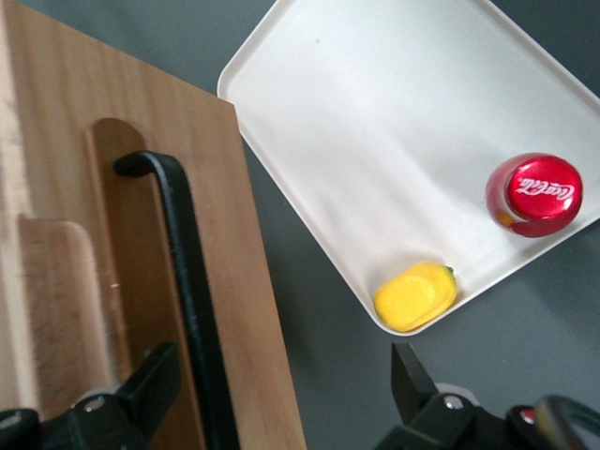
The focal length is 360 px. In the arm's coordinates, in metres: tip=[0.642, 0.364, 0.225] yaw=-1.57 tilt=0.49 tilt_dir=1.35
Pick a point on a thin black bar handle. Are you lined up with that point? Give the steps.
Thin black bar handle: pixel (142, 163)
Where the gripper would land: (399, 274)
Gap right in the picture ≈ -0.045 m
Gap up in the picture ≈ 0.080 m
Picture right, in the arm's axes = (cos(yaw), sin(yaw)) = (cos(-1.57), sin(-1.57)) = (0.001, -1.000)
Picture up, in the arm's axes = (-sin(yaw), cos(yaw)) = (1.000, 0.001)
Move = gap right × picture right + gap up × picture up = -0.045 × (0.001, -1.000) + 0.080 × (1.000, 0.001) = (0.080, 0.045) m
New position = tip + move = (0.642, 0.364) + (0.080, 0.045) = (0.722, 0.409) m
Distance to move = √(0.080² + 0.045²) = 0.092 m
Lined up (within 0.02 m)? 0.092 ≥ 0.02, so no
